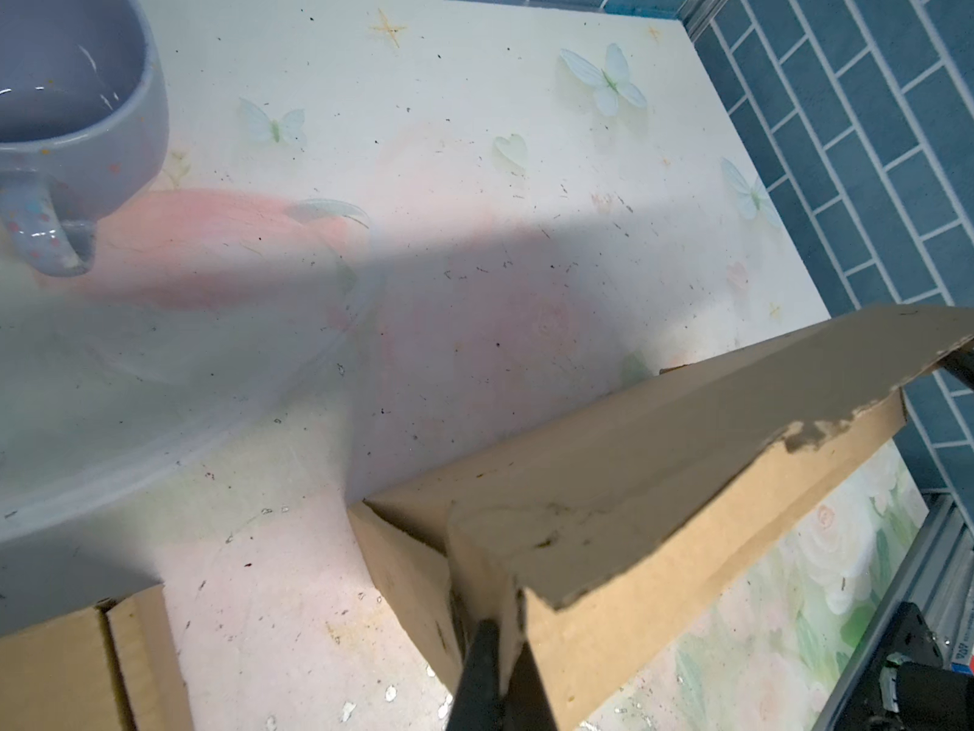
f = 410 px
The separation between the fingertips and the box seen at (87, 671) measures 0.167 meters.
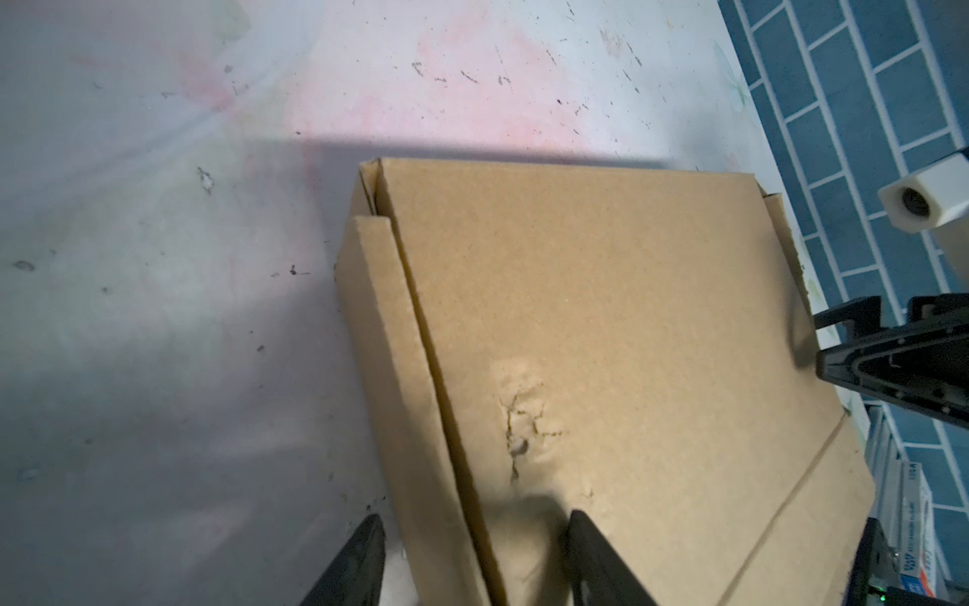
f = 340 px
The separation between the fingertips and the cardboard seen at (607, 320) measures 0.081 meters.
